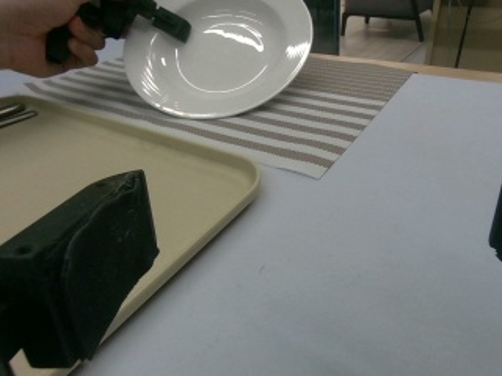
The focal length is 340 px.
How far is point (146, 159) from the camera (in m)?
0.28
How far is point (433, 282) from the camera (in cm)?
17.0
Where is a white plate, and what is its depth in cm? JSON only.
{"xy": [206, 79], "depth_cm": 37.8}
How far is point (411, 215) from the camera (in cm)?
21.2
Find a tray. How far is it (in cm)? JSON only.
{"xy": [33, 160], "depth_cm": 29.1}
